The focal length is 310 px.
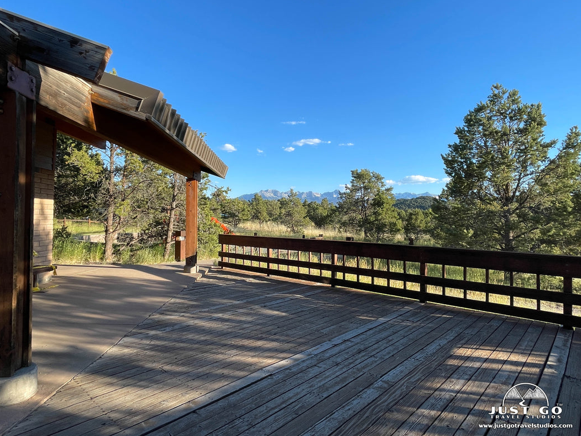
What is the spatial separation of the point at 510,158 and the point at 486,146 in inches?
54.7

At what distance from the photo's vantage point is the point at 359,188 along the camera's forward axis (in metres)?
23.3

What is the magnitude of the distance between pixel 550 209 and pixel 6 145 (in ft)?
62.0

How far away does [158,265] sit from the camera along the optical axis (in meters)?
7.66

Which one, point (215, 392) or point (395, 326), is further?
point (395, 326)

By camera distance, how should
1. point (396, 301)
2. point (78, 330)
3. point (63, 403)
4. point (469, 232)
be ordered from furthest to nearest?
point (469, 232) > point (396, 301) > point (78, 330) > point (63, 403)

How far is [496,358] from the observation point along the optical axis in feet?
9.21

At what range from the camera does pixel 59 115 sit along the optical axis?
122 inches

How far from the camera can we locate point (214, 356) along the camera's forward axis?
2.72 m

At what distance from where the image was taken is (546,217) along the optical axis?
1438 cm

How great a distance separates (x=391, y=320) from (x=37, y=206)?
5.80 metres

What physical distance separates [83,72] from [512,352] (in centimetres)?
423

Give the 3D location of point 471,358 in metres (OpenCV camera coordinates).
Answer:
(1.62, 1.26, 2.80)

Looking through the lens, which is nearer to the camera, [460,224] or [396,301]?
[396,301]

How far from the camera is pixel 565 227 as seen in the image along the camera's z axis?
14.1 m

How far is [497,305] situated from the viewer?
13.7 feet

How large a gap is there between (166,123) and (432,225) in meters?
17.0

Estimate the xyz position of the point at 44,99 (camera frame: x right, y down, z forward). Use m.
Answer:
(-2.02, -0.97, 2.48)

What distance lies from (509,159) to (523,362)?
15.8 meters

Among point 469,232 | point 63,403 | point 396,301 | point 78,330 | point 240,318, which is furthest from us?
point 469,232

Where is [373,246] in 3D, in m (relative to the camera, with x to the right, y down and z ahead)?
(1.40, 0.47, 5.21)

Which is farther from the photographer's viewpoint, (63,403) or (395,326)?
(395,326)

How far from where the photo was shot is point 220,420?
183cm
